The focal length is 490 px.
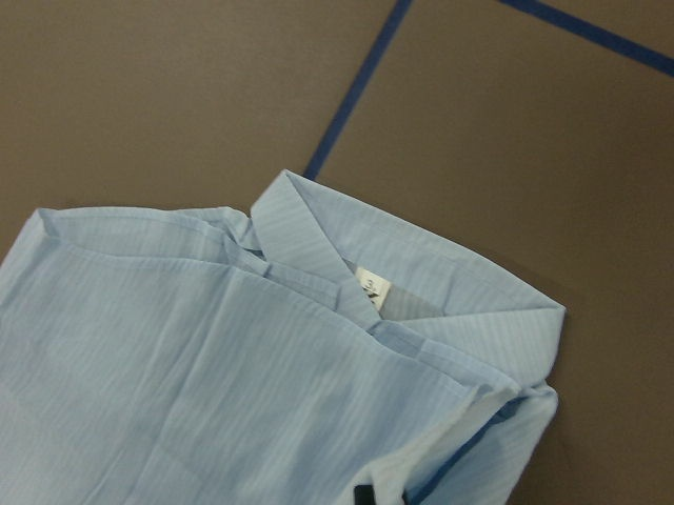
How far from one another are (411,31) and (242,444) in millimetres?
304

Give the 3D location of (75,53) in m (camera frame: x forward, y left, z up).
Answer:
(0.392, 0.212, 0.160)

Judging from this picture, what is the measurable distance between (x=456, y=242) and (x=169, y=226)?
0.206 m

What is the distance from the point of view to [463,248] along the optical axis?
0.307 metres

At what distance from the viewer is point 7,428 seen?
386 millimetres

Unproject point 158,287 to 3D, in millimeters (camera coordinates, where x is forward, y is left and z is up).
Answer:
(357, 132, -27)

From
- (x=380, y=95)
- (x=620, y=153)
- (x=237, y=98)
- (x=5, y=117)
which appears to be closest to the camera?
(x=620, y=153)

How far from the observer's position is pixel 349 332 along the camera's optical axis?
32.3 cm

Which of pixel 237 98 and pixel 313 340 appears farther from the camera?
pixel 237 98

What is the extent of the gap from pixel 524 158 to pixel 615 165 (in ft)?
0.171

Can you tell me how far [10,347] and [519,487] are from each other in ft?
1.283

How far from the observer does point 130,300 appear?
363 millimetres

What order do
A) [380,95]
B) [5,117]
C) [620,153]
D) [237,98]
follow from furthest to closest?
[5,117] → [237,98] → [380,95] → [620,153]

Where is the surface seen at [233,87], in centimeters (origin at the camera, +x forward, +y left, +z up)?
(35.5, 7.7, 11.9)

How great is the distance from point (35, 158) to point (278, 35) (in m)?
0.224

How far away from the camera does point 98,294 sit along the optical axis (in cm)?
37.1

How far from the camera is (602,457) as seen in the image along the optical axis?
285 millimetres

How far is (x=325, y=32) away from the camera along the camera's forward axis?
0.340m

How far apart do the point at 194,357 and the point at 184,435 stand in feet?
0.180

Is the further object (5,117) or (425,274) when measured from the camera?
(5,117)

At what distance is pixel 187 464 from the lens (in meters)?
0.344

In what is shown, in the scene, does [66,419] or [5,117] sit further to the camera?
[5,117]

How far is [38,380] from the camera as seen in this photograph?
37.9 centimetres
